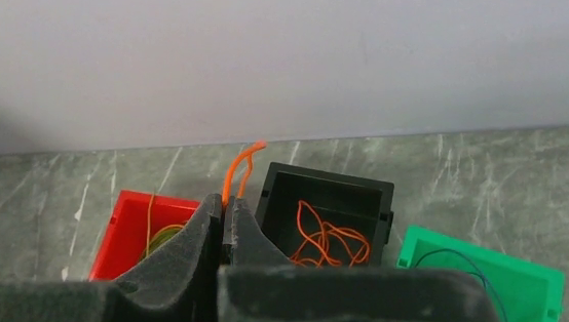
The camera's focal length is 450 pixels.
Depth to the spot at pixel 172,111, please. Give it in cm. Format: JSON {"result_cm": 50.4}
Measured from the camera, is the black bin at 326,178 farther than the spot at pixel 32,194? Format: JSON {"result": false}
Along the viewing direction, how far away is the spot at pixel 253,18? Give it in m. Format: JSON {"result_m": 0.381}
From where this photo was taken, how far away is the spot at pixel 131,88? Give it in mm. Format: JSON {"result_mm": 468}
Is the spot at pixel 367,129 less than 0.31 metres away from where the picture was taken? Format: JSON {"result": false}
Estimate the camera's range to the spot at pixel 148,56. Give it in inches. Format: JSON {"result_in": 16.7}
